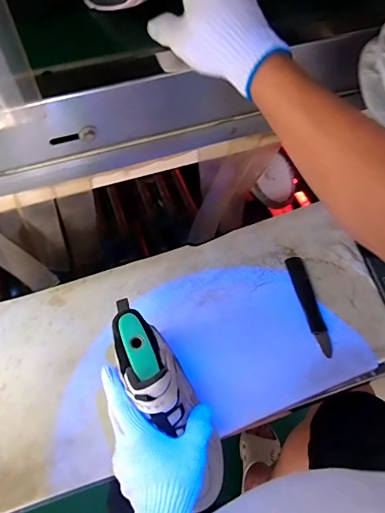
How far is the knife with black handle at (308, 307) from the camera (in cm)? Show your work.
Endpoints: (292, 257), (329, 358)
Real size ≈ 16.9 cm
Apparent size = √((329 - 292)² + (358 - 257)²) = 108 px
Focal length ≈ 400 px
Depth = focal length · real size / apparent size = 400 · 16.9 / 108 = 62.6 cm
